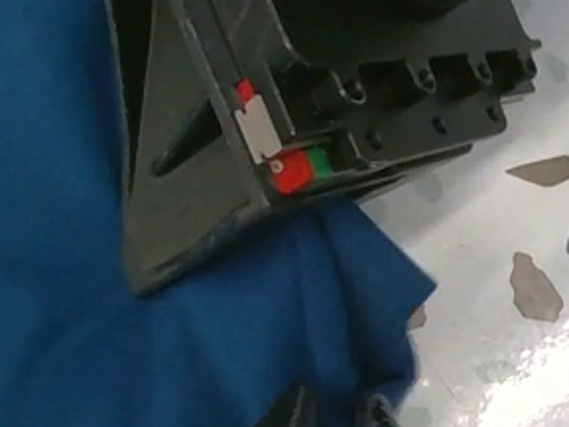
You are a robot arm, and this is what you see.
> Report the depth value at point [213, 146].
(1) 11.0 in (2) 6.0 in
(2)
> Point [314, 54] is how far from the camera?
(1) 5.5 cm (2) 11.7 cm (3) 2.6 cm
(2)
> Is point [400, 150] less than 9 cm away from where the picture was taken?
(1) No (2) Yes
(1)
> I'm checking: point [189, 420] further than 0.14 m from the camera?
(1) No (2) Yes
(2)
